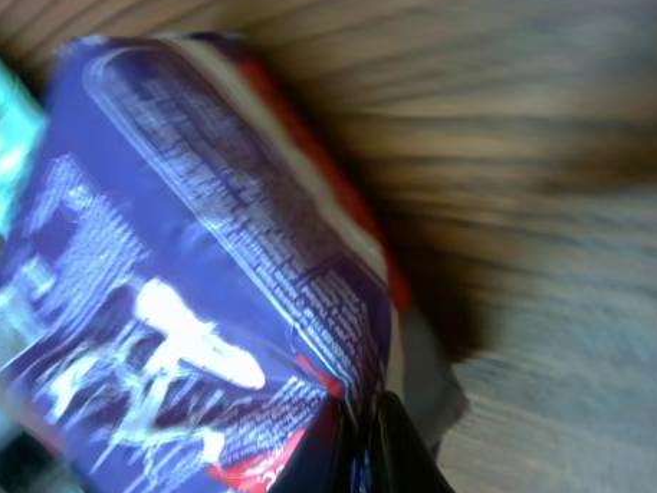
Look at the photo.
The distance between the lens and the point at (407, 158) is 0.11 meters.
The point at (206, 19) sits 0.13 meters from the camera.
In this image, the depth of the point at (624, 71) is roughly 0.08 meters.
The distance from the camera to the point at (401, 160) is 0.11 meters.
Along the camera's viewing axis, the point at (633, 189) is 0.09 meters out.
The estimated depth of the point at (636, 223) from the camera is 0.09 meters.
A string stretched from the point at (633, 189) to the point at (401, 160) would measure 0.05 meters.
